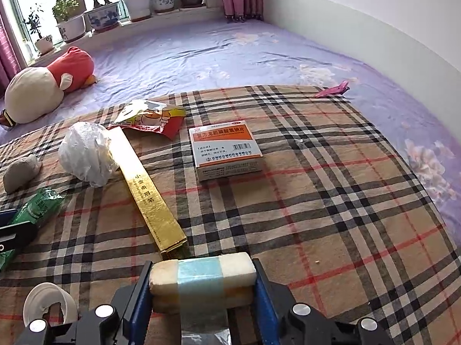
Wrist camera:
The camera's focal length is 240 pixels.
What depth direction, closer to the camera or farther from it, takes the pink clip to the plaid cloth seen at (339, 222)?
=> Closer.
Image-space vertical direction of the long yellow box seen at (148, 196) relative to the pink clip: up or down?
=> Down.
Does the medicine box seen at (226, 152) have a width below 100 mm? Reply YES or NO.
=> YES.
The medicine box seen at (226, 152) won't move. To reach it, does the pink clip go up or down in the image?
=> Down.
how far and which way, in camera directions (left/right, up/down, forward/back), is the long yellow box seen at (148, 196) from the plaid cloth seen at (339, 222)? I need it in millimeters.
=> Left 129 mm, then up 18 mm, then forward 15 mm.
